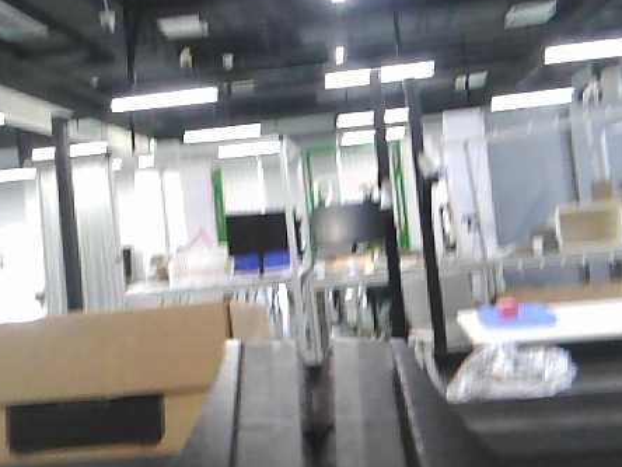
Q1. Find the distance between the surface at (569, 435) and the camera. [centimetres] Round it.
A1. It's roughly 93 cm from the lens.

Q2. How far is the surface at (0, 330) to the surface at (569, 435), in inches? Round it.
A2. Close to 32 in.

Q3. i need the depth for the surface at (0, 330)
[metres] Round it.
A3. I'd estimate 1.04 m.

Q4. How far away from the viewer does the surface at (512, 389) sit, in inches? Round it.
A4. It's about 62 in away.

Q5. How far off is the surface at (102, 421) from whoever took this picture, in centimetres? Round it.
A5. 103 cm from the camera.

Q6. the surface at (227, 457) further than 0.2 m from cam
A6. no

